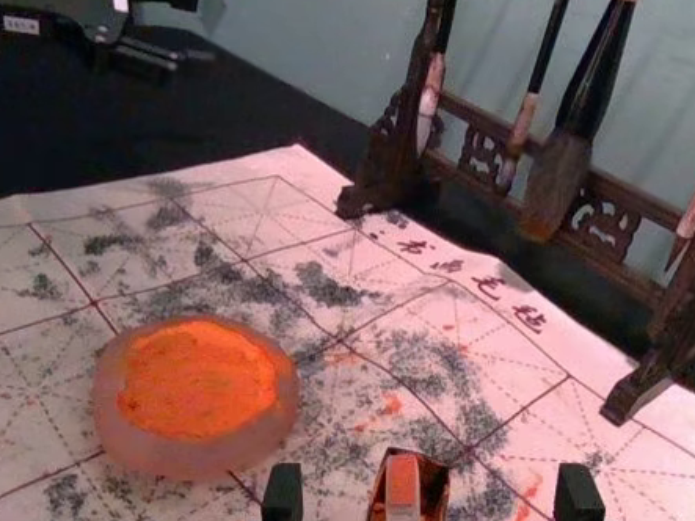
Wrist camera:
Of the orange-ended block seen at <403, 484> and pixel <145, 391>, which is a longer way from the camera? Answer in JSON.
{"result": "pixel <145, 391>"}
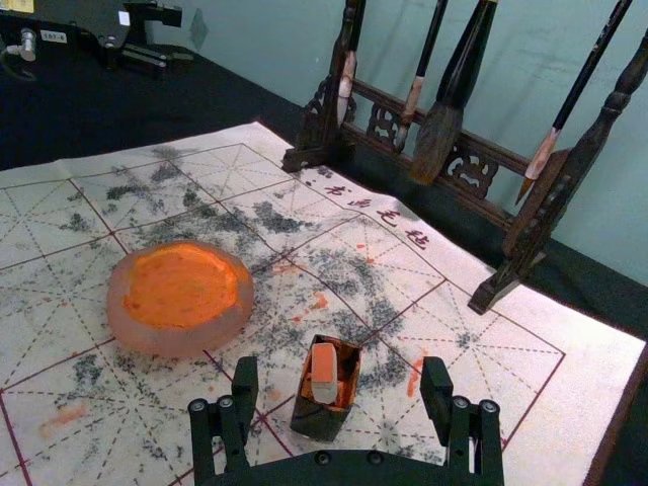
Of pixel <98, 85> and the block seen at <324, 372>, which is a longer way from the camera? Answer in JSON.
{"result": "pixel <98, 85>"}
